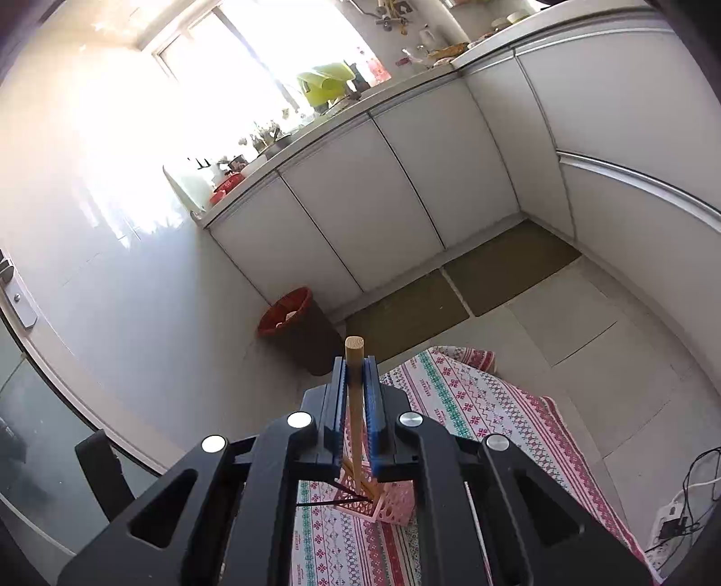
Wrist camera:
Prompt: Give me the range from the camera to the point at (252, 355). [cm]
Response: 98.5 centimeters or so.

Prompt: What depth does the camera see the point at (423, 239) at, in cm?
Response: Maybe 112.6 centimeters.

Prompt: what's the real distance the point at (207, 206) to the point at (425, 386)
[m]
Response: They're about 1.152 meters apart.

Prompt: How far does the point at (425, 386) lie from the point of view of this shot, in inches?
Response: It's about 19.0 inches away.

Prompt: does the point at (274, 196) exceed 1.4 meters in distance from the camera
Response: no

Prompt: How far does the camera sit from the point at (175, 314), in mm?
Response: It's about 729 millimeters away.

